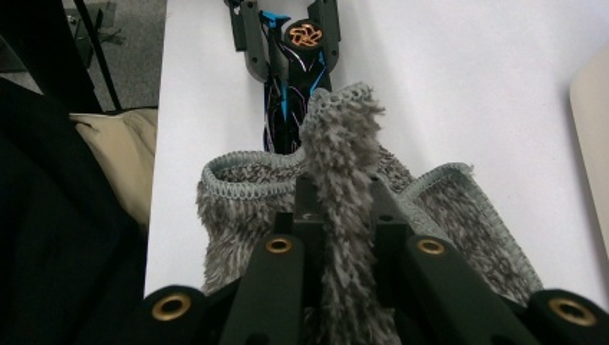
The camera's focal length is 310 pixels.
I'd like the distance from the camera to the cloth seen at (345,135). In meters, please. Estimated at 0.087 meters.
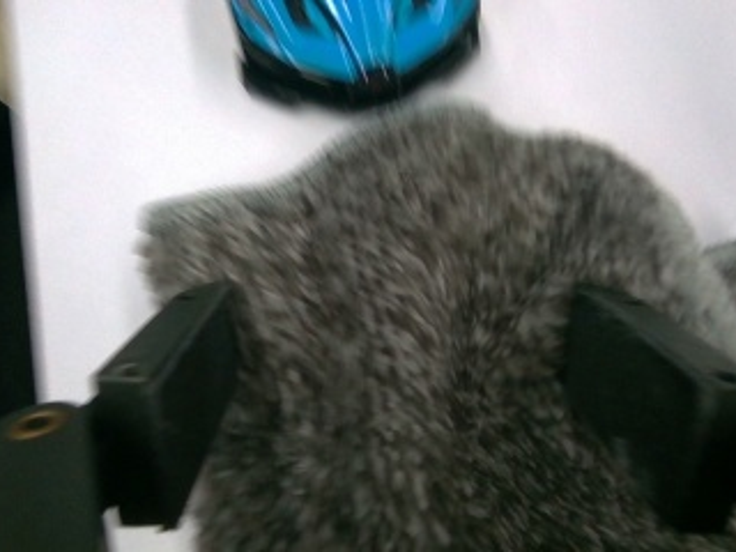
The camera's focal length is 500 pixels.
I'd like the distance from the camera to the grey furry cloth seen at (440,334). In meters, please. Estimated at 0.086 meters.
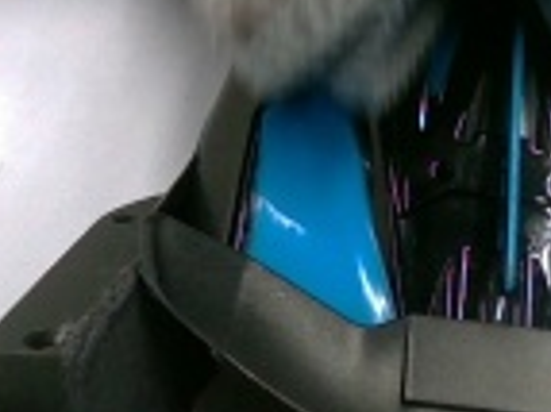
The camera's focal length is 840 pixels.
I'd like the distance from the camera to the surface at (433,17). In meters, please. Estimated at 0.081 meters.
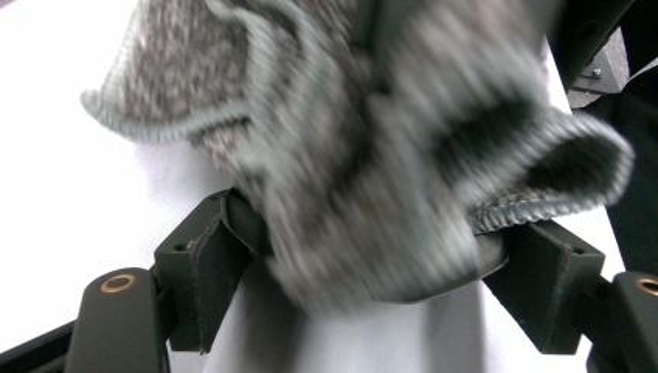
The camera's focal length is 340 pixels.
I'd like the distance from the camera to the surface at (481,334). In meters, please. Estimated at 0.100 meters.
